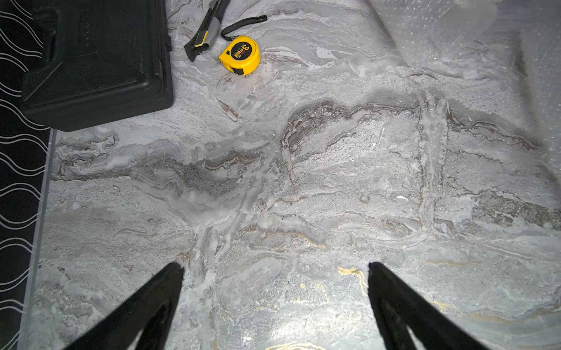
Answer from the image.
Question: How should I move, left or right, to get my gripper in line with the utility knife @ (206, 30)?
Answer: Left.

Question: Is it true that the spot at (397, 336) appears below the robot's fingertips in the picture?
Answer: Yes.

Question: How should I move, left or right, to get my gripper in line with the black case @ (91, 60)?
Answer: Left.

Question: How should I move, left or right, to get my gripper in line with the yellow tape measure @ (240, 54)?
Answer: Left.

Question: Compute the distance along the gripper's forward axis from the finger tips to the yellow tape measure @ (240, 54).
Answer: 30.0cm.

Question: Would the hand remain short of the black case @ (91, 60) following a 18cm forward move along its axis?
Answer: Yes.

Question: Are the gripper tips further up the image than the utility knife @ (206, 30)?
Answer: No.

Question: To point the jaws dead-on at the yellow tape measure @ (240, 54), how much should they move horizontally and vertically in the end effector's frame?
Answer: Left 5.9cm, up 9.6cm.

